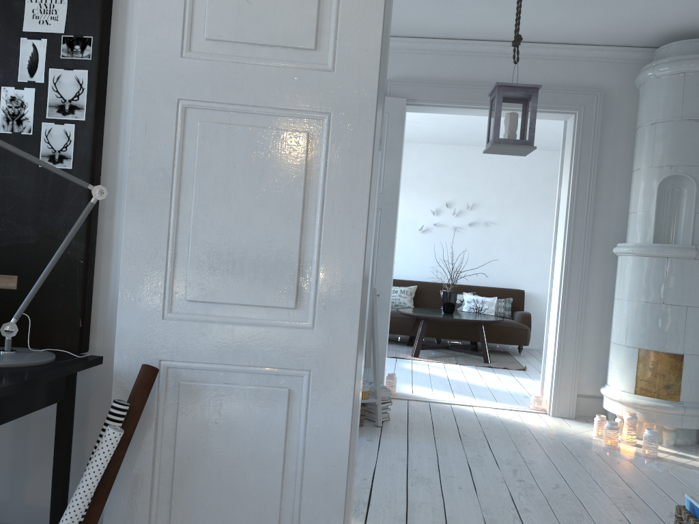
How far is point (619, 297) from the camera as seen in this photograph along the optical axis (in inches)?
170

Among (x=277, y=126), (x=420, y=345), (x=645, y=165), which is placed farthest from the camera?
(x=420, y=345)

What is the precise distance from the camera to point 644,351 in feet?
13.4

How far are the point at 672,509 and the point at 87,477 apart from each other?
2.73m

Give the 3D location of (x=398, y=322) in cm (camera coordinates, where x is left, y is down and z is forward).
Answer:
(-64, 63, 778)

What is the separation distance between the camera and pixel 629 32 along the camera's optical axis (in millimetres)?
4224

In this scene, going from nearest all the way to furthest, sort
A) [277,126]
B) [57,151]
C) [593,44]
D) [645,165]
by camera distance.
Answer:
[277,126]
[57,151]
[645,165]
[593,44]

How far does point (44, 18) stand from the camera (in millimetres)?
1790

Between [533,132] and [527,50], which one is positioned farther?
[527,50]

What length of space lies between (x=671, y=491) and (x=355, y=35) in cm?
289

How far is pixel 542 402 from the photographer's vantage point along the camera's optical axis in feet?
15.7

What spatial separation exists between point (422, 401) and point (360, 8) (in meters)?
3.61

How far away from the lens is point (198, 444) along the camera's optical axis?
168 centimetres

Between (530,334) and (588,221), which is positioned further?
(530,334)

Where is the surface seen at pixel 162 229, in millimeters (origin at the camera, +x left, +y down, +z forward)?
(512, -119, 1659)

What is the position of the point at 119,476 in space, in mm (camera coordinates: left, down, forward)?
(635, 563, 1673)

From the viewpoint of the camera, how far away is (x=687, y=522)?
7.14ft

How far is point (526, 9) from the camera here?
3984mm

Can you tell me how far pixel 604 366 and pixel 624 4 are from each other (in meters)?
2.56

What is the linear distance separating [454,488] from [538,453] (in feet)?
3.03

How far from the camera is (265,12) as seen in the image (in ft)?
5.43

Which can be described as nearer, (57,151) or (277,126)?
(277,126)

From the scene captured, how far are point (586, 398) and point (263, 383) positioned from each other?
12.0 ft
